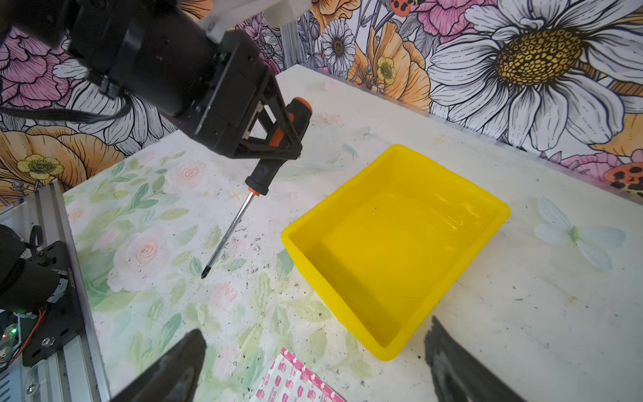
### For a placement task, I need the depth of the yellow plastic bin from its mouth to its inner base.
7.3 centimeters.

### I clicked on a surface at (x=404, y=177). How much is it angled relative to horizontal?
88°.

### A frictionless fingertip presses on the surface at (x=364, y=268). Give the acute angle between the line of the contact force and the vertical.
1°.

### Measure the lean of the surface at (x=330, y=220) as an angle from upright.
1°.

